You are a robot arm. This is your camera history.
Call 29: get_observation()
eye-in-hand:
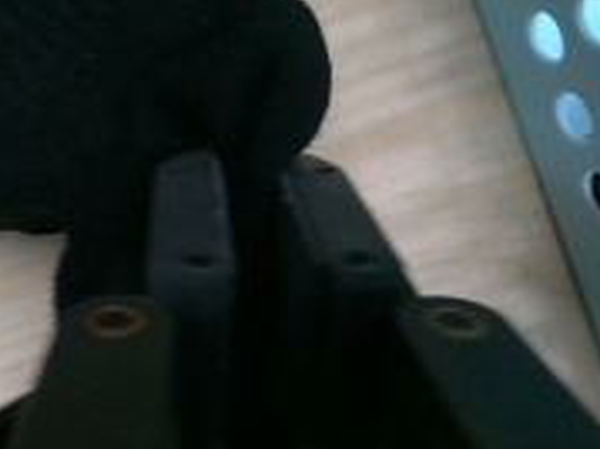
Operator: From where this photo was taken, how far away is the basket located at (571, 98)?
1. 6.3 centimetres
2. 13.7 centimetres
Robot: 2. 13.7 centimetres
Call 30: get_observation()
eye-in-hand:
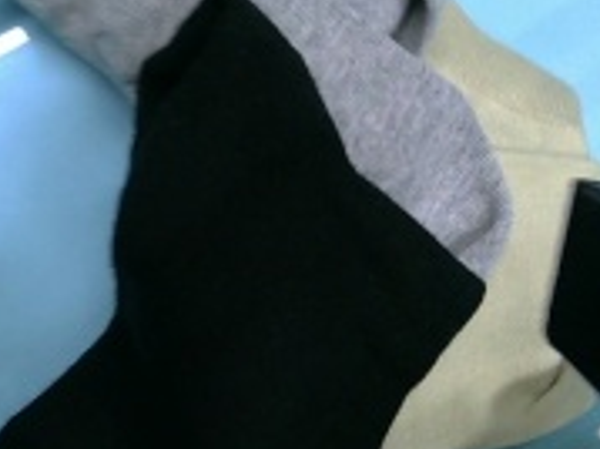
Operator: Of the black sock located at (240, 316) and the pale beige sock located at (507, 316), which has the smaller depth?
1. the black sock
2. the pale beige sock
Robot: 1. the black sock
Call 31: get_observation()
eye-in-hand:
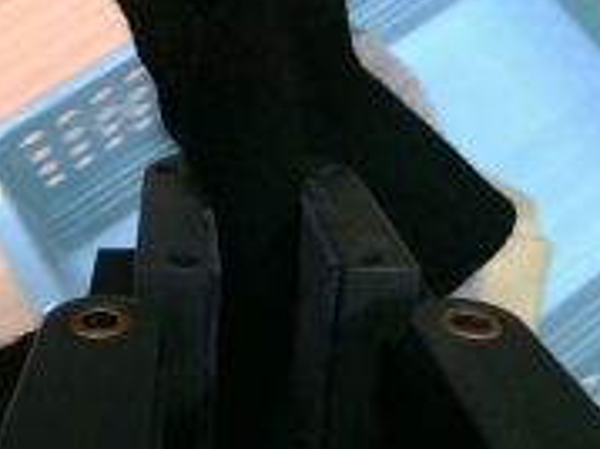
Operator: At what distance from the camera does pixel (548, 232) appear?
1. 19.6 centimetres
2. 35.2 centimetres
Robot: 2. 35.2 centimetres
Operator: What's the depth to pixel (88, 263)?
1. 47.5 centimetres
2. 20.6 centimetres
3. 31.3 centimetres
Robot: 3. 31.3 centimetres
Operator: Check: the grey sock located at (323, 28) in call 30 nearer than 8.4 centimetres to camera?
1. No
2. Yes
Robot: 1. No
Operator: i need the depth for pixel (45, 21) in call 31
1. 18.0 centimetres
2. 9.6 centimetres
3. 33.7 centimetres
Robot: 3. 33.7 centimetres
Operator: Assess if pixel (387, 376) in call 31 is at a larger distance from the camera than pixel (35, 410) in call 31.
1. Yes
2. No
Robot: 1. Yes
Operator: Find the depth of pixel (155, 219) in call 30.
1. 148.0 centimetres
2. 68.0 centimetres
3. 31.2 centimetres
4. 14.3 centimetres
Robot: 4. 14.3 centimetres
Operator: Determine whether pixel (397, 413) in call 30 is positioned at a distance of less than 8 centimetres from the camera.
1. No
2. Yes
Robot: 1. No
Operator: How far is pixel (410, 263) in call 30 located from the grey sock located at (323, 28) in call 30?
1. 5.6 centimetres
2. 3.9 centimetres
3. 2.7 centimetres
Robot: 1. 5.6 centimetres
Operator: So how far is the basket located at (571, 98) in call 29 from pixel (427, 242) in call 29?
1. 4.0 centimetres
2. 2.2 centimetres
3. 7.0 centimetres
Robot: 1. 4.0 centimetres
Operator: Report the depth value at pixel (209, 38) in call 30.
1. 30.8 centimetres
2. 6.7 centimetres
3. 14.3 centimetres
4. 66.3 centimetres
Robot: 3. 14.3 centimetres
